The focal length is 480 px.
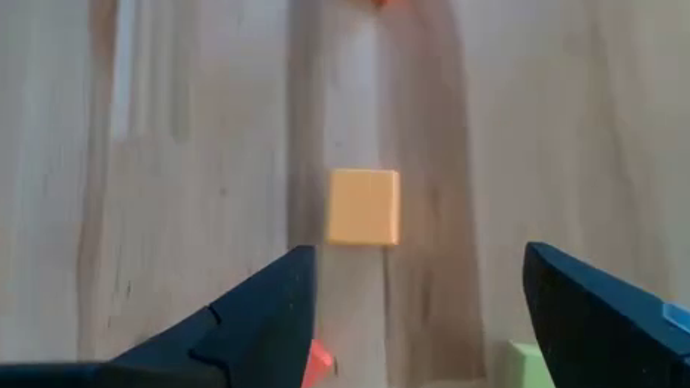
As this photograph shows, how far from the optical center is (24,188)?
0.243 metres

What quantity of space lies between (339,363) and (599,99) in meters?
0.176

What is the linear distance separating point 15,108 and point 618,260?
11.90 inches

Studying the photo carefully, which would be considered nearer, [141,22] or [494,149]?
[494,149]

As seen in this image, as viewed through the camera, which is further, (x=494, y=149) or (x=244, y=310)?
(x=494, y=149)

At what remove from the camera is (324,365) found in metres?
0.208

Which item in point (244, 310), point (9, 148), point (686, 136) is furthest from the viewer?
point (9, 148)

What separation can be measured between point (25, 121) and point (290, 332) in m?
0.230

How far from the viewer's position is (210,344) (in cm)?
6.5

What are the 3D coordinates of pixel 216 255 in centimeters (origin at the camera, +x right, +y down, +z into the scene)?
(-5.9, 2.9, 22.9)

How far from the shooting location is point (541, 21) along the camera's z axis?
0.765 feet

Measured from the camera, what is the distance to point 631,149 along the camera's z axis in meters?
0.219

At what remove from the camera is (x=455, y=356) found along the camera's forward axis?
211 mm

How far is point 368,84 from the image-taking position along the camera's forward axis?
236mm

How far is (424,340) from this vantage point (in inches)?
8.42

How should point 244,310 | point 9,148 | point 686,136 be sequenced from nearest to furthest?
point 244,310, point 686,136, point 9,148

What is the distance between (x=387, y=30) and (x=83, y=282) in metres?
0.190

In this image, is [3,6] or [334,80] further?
[3,6]

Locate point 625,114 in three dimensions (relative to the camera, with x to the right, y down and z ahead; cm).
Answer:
(13.7, -3.9, 22.2)

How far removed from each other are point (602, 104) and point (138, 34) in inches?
9.31

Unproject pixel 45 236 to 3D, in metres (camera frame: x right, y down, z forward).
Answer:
(-0.142, 0.020, 0.238)

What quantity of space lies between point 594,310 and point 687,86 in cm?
20.8

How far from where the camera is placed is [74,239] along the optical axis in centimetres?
23.6
